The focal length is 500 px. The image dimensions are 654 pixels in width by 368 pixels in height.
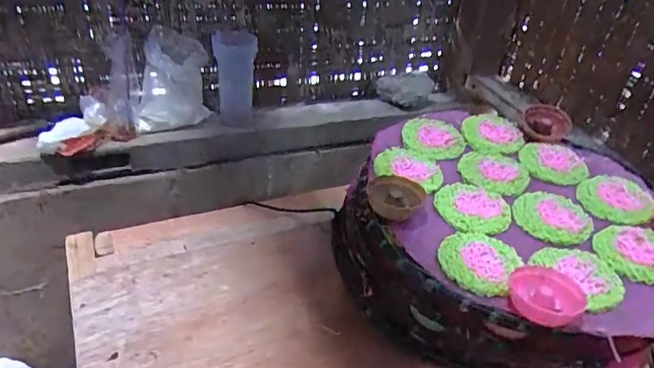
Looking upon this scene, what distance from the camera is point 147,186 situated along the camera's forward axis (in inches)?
37.46

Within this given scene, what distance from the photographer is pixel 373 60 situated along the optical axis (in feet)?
3.802

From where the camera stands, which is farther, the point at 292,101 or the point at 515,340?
the point at 292,101

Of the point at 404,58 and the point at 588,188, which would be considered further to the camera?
the point at 404,58

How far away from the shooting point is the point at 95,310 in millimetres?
508

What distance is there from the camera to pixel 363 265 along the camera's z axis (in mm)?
559

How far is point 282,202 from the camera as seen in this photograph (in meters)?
0.678

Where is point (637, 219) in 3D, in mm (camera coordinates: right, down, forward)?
(339, 38, 547)

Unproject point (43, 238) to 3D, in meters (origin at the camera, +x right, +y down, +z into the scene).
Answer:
(-0.509, 0.099, 0.901)

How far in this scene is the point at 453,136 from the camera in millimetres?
652

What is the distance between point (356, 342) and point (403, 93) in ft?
2.364

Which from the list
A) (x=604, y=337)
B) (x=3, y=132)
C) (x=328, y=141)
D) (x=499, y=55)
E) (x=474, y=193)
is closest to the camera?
(x=604, y=337)

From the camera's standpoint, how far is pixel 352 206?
24.56 inches

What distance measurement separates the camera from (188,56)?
36.51 inches

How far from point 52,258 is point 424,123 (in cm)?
72.2

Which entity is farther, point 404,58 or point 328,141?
point 404,58

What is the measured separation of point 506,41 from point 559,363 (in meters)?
0.897

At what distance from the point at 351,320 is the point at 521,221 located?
0.212 meters

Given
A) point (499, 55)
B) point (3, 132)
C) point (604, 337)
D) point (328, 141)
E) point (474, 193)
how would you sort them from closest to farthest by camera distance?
point (604, 337) < point (474, 193) < point (3, 132) < point (328, 141) < point (499, 55)

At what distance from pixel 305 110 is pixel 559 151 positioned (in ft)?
1.794

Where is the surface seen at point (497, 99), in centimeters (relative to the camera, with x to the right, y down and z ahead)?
(36.6, -18.3, 108.1)

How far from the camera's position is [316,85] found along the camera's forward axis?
1.128 m

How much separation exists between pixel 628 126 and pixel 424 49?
470mm
